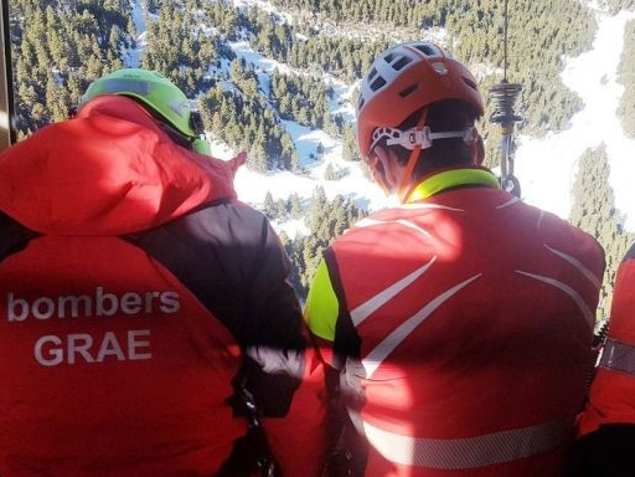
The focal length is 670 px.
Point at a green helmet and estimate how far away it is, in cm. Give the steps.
Location: (149, 97)
Opposite edges: (101, 77), (197, 117)
Size in the image = √((197 − 101)² + (117 − 77)²) = 104 px
Physical size ≈ 22.8 cm
Depth = focal length × physical size ÷ size in the image = 670 × 22.8 ÷ 104 = 146.9 cm
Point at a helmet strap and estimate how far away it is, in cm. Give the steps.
Location: (412, 163)
Opposite edges: (402, 203), (427, 106)
Size in the image = √((427 − 402)² + (203 − 106)²) = 100 px
Physical size ≈ 18.7 cm
Depth = focal length × physical size ÷ size in the image = 670 × 18.7 ÷ 100 = 125.3 cm
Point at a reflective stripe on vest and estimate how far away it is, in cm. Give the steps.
Location: (469, 445)
Opposite edges: (377, 450), (571, 435)
Size in the image = √((571 − 377)² + (450 − 435)²) = 195 px
Physical size ≈ 30.9 cm
Depth = focal length × physical size ÷ size in the image = 670 × 30.9 ÷ 195 = 106.2 cm
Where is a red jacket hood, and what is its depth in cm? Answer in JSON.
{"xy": [103, 173], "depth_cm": 96.9}
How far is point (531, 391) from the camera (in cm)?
106.5
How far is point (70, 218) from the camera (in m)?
0.973
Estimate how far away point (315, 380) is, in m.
1.260
